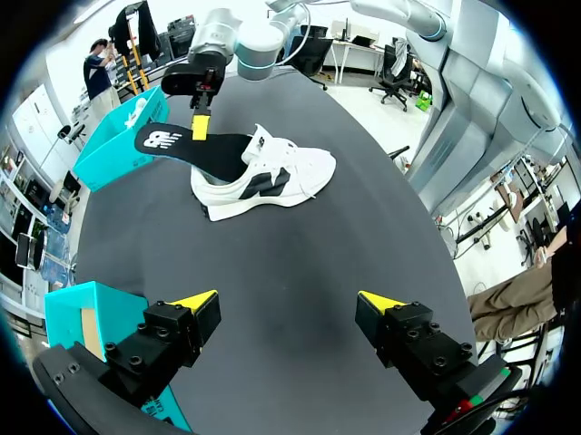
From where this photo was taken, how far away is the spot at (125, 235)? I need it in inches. 13.2 inches
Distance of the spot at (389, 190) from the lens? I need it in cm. 40.8 centimeters
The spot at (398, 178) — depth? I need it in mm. 429 millimeters
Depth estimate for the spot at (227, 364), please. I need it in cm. 23.7 centimeters
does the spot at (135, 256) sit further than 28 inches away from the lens No
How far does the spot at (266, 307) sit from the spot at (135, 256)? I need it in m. 0.304 meters
